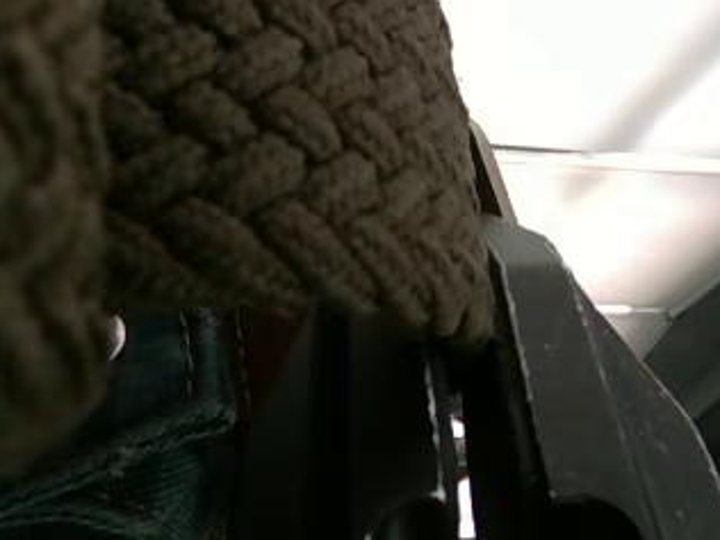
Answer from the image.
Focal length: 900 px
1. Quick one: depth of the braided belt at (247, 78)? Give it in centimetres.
6.1 centimetres
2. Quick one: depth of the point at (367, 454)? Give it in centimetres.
6.7 centimetres
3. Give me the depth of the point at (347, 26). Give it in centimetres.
6.7 centimetres
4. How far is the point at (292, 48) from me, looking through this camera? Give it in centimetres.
6.3 centimetres
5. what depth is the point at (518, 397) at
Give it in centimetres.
6.9 centimetres
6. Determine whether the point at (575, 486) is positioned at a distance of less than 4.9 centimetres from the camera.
no
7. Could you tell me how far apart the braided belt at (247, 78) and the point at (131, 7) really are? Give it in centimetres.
0.9 centimetres
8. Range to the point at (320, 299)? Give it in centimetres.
6.2 centimetres
